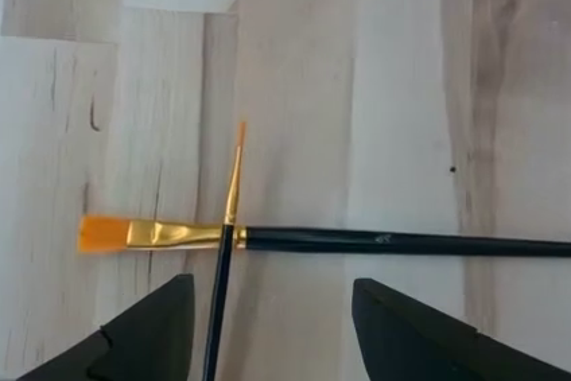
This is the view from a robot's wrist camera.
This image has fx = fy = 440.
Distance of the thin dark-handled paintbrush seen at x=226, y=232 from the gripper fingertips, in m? 0.046 m
